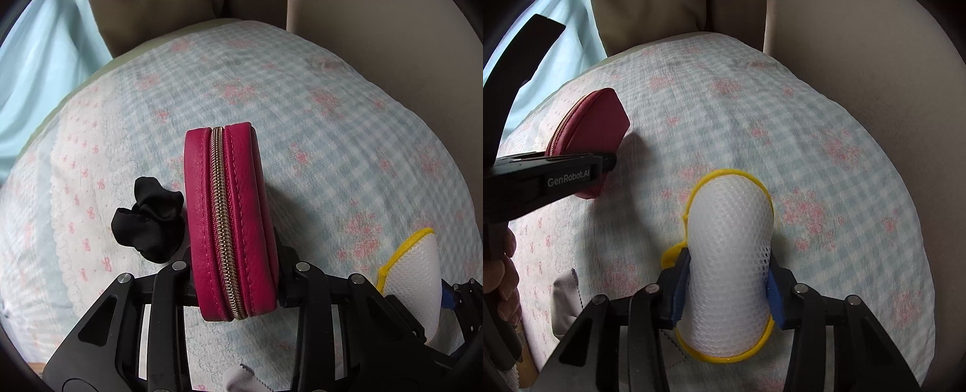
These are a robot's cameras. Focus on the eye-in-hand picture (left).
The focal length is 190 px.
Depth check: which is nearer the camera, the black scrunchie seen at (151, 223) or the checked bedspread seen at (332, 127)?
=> the black scrunchie
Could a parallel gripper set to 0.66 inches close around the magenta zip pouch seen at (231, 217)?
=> no
